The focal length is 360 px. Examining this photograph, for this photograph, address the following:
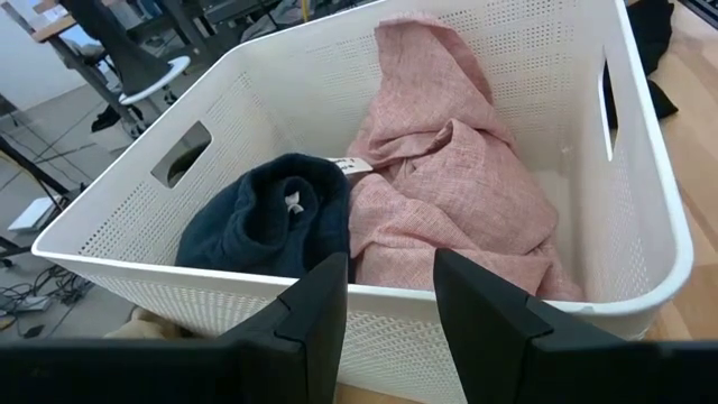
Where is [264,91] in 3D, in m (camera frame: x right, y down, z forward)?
(-0.113, -0.131, 0.418)

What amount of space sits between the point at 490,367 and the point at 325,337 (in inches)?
1.31

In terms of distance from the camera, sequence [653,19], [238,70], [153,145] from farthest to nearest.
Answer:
1. [653,19]
2. [238,70]
3. [153,145]

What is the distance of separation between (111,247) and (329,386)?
10.06 inches

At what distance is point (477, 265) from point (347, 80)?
31.8cm

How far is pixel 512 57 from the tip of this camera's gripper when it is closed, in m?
0.276

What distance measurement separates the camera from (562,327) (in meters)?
0.062

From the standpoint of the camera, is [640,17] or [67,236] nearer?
[67,236]

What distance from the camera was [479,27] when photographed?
30.3 centimetres

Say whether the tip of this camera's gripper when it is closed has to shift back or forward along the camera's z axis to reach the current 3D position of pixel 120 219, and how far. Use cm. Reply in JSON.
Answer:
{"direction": "forward", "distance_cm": 16.3}

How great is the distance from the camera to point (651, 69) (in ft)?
1.434

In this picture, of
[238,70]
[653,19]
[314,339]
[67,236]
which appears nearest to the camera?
[314,339]

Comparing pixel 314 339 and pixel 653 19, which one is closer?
pixel 314 339

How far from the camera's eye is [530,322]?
6.4 cm

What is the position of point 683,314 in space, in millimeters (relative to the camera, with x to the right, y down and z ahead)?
(237, 81, 265)

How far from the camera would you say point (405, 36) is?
30.4 cm

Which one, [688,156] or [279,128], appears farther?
[279,128]

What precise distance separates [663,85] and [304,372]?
1.746ft

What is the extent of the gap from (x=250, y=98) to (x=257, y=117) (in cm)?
2.2

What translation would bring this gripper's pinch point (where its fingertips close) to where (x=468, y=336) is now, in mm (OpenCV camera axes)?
(14, 10, -28)

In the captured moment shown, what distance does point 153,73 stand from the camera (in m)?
1.888

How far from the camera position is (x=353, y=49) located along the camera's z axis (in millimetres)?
348

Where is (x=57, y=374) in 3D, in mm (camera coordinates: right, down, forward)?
(-29, 16, 34)

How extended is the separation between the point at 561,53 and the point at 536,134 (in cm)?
8.2

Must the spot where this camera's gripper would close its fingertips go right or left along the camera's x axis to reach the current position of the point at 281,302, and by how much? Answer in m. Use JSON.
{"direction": "left", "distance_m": 0.026}

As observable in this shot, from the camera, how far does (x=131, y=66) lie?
71.44 inches

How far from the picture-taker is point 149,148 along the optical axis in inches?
11.75
